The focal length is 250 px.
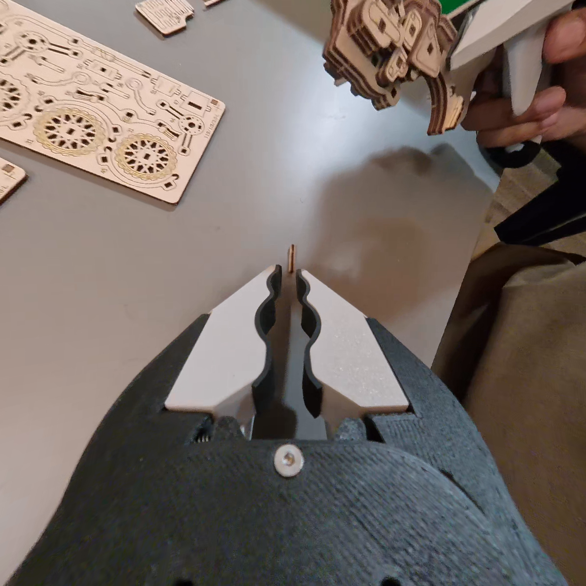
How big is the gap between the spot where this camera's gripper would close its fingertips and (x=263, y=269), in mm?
21

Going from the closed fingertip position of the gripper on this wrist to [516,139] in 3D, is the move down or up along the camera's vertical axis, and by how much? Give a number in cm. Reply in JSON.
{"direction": "up", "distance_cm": 10.2}

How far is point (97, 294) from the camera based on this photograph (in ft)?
0.429

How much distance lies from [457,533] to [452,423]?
0.080 ft

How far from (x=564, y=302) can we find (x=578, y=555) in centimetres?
14.2

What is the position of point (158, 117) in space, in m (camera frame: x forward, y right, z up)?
(0.162, -0.089, 0.116)

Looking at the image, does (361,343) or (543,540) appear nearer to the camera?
(361,343)

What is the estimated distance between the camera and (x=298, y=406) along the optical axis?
14.6 cm

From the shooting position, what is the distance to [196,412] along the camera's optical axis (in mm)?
63

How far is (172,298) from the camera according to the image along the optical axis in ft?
0.462

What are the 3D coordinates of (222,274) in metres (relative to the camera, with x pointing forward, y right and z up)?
(0.152, -0.043, 0.011)

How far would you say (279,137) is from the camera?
0.188 metres

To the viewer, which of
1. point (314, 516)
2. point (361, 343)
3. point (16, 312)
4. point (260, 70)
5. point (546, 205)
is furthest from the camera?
point (546, 205)

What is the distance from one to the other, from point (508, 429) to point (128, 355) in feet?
0.736

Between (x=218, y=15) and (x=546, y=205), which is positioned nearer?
(x=218, y=15)

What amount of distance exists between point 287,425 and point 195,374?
0.091 meters

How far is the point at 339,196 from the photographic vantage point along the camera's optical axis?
19.1 centimetres

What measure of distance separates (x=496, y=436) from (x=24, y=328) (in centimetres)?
26.5

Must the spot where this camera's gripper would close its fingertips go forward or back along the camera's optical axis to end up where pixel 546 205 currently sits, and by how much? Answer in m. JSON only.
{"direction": "forward", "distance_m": 0.163}

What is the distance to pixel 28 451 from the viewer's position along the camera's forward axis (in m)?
0.109

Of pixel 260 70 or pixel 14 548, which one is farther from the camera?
pixel 260 70

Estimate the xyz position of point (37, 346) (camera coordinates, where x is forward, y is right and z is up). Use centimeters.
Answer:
(11.9, -12.4, -2.6)

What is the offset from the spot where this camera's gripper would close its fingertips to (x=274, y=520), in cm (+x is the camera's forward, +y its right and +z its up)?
(-11.0, -0.3, -5.4)

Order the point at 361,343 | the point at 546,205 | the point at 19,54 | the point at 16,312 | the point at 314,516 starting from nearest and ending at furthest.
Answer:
the point at 314,516 < the point at 361,343 < the point at 16,312 < the point at 19,54 < the point at 546,205

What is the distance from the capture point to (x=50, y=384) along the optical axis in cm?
11.7

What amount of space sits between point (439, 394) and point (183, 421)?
0.221 feet

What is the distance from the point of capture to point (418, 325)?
18.3 centimetres
